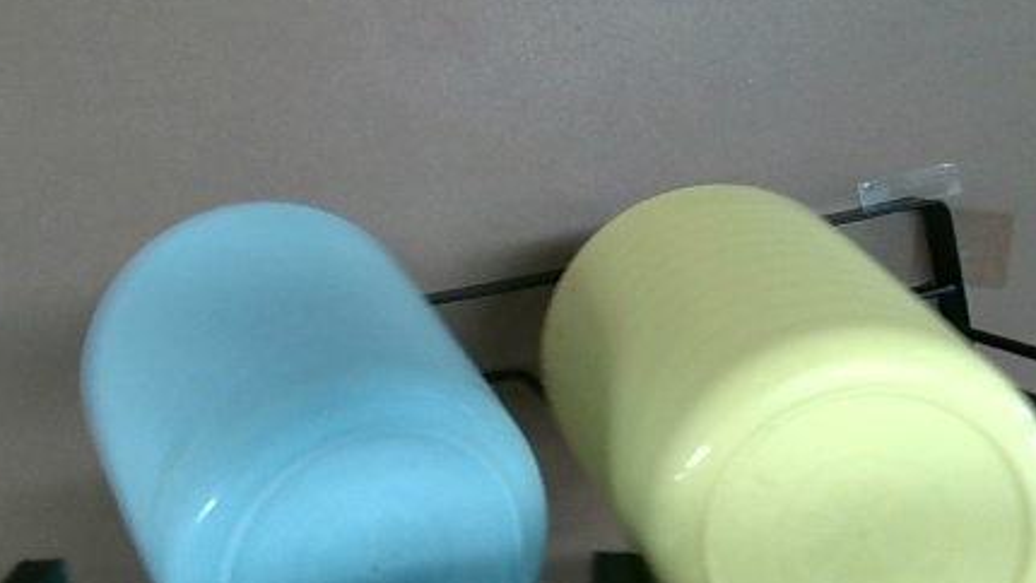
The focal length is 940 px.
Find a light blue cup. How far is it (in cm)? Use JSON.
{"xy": [314, 480], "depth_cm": 13.1}
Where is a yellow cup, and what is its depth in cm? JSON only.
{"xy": [805, 444], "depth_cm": 12.8}
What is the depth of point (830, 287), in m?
0.14
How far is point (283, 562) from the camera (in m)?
0.13
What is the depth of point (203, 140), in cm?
28.7
